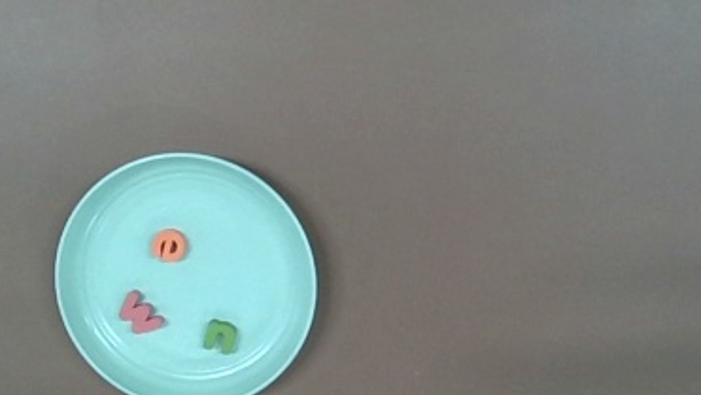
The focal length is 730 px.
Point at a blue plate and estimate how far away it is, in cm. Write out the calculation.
Location: (242, 280)
Edges: (93, 188), (278, 374)
Size in pixels = √((278 - 93)² + (374 - 188)²) = 262 px
Real size ≈ 19.7 cm
Depth = focal length × real size / size in pixels = 730 × 19.7 / 262 = 54.9 cm
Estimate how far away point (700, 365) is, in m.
0.55
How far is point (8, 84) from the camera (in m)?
0.55
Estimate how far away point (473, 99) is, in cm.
52.5
